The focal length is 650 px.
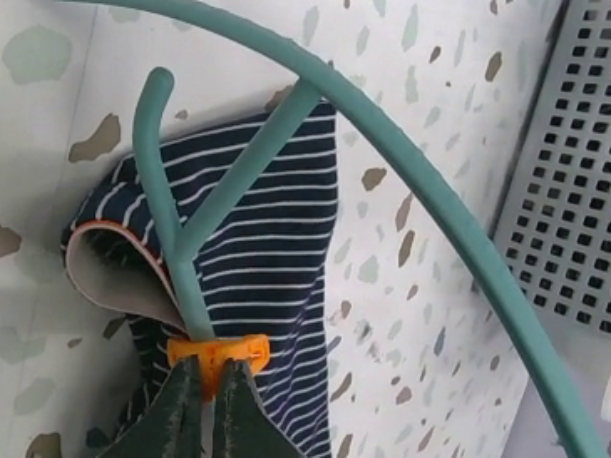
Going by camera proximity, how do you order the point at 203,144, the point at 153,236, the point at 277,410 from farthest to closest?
1. the point at 277,410
2. the point at 203,144
3. the point at 153,236

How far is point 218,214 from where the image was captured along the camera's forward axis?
0.148 m

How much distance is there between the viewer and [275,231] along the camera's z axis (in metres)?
0.238

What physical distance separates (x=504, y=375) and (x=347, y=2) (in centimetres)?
39.7

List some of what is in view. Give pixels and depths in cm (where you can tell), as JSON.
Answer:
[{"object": "orange clip", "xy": [218, 350], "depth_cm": 14.2}, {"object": "hanger", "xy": [230, 181]}, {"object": "underwear", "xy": [272, 239], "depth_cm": 23.7}]

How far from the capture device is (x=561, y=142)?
40.1 centimetres

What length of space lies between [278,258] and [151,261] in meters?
0.074

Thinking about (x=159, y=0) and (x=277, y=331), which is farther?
(x=277, y=331)

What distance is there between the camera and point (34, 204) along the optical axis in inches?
6.89

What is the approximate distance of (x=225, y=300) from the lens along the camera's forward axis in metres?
0.229

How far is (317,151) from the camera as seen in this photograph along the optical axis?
23.7 cm

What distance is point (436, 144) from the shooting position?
0.346m

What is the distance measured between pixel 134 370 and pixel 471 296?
28.2cm

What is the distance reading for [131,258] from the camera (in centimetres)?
19.0

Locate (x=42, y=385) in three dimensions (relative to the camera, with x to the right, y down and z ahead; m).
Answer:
(-0.081, 0.048, 0.193)

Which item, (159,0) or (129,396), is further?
(129,396)

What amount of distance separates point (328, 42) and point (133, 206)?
0.385 ft

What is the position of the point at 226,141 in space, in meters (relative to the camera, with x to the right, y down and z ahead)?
(-0.026, -0.028, 0.211)
